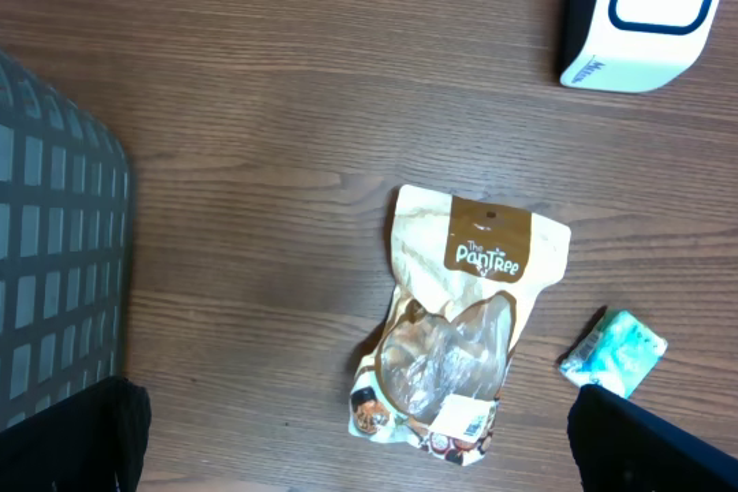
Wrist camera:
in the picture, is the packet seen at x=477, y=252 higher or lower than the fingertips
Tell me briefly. The packet seen at x=477, y=252 is higher in the picture.
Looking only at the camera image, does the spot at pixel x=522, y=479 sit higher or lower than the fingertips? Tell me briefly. In the camera image, the spot at pixel x=522, y=479 appears lower than the fingertips.
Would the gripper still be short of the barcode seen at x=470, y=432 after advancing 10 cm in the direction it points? Yes
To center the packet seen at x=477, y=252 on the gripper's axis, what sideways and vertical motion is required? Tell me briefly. It's 9.8 cm right and 8.7 cm down.
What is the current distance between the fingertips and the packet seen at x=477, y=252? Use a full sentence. The packet seen at x=477, y=252 sits 27.7 cm from the gripper's fingertips.
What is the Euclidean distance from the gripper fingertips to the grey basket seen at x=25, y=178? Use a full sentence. Distance from the claw tips to the grey basket seen at x=25, y=178 is estimated at 22.1 cm.
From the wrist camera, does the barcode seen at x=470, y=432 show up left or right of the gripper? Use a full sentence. In the photo, the barcode seen at x=470, y=432 is found to the right of the gripper.
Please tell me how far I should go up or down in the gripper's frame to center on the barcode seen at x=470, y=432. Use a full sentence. Aligning the fingers with the barcode seen at x=470, y=432, as seen in the wrist camera, takes a vertical move of 23.2 cm down.
